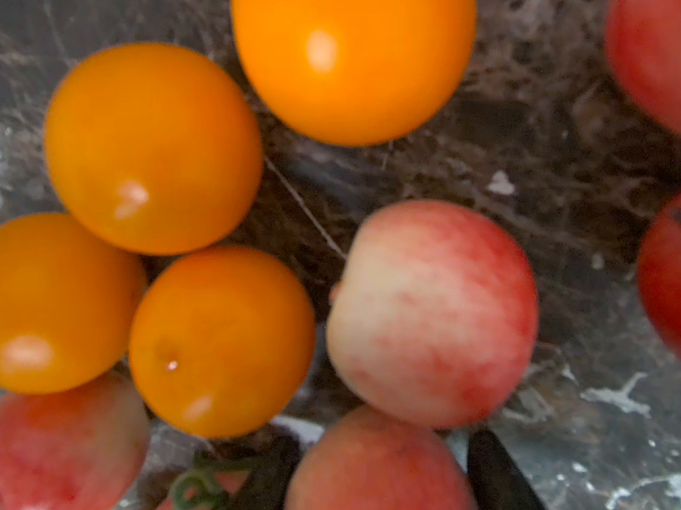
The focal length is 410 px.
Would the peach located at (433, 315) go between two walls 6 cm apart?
yes
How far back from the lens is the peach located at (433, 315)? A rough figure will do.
around 5 cm
